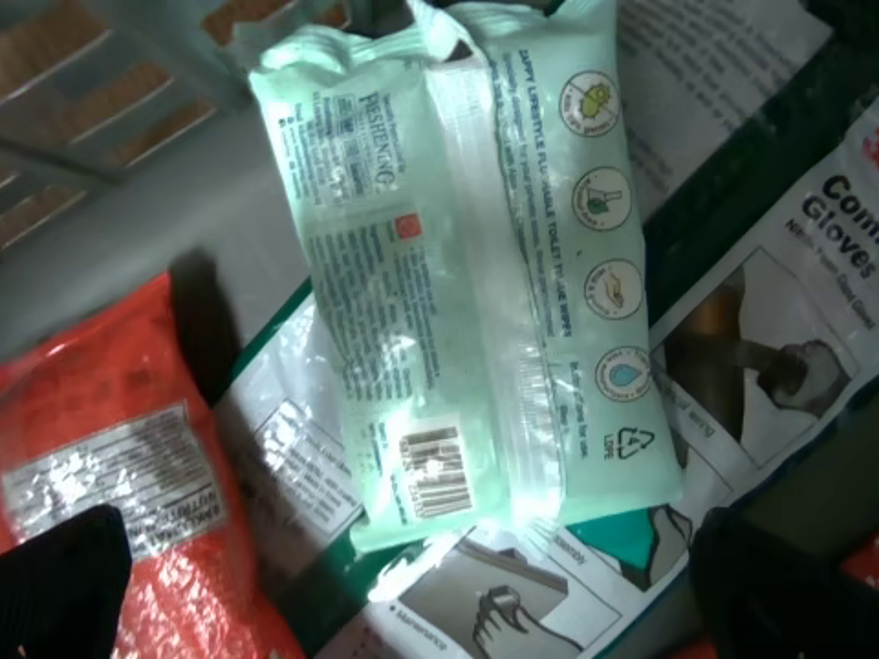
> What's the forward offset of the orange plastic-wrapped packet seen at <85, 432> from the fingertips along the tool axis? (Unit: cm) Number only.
3.8
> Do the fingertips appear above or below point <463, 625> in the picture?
above
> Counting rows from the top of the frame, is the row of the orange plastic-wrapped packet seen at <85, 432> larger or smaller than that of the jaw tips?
smaller
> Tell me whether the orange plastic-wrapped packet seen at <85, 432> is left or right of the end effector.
left
